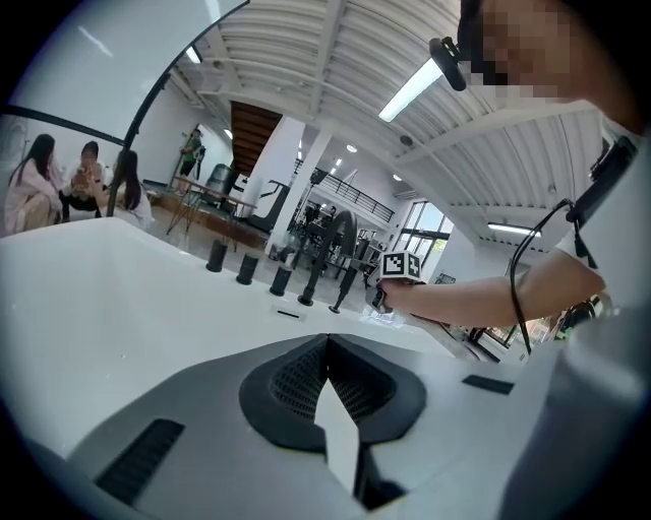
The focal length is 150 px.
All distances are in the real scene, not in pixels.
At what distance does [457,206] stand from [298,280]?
4.06 m

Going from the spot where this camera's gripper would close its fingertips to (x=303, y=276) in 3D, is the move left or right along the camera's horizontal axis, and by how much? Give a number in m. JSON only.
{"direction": "left", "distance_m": 0.404}

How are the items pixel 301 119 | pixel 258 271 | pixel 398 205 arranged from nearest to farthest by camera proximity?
1. pixel 258 271
2. pixel 301 119
3. pixel 398 205

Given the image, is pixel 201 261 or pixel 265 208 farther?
pixel 265 208

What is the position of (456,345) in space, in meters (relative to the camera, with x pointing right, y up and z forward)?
(2.691, -1.835, 2.382)

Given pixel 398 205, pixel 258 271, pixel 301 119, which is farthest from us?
pixel 398 205

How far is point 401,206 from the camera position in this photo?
5490mm

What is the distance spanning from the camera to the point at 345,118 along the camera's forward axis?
7.355ft

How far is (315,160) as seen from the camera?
2.57 meters

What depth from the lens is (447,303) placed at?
252 mm

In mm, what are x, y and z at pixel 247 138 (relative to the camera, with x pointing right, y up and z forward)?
(-2022, 3051, 3038)

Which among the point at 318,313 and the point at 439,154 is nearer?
the point at 318,313

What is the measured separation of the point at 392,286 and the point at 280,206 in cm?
301.4

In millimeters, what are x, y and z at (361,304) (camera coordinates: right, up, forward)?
(582, -782, 2517)

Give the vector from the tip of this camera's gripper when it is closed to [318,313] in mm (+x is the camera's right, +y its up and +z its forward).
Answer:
(-36, -126, 372)

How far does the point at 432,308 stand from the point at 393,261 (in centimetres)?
13.8

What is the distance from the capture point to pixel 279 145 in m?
2.75

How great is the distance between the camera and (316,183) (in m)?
3.23

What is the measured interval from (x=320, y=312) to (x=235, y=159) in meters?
5.16

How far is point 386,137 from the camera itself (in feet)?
7.60

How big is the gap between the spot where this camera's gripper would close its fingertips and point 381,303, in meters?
0.31

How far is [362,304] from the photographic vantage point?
2531mm

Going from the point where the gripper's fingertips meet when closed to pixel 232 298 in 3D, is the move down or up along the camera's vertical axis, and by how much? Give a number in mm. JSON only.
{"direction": "down", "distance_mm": 51}

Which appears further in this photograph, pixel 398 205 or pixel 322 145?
pixel 398 205

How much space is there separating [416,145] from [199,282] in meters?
3.31

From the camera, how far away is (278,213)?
294.3cm

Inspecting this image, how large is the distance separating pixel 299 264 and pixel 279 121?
3.22 meters
